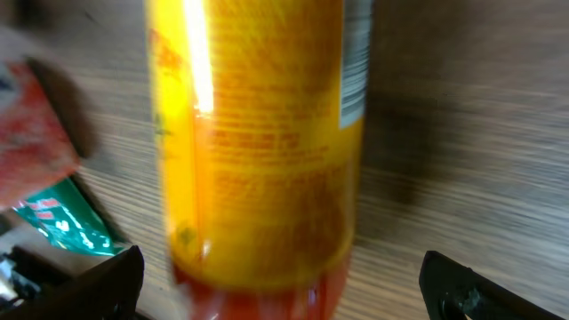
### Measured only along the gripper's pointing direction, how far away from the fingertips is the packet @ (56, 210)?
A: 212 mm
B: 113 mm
B

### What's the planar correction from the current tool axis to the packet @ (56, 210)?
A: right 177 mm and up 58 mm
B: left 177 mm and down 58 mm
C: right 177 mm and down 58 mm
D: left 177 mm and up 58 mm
B

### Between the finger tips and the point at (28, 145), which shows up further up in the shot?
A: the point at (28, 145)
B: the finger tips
A

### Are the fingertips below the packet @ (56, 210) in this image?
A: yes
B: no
A

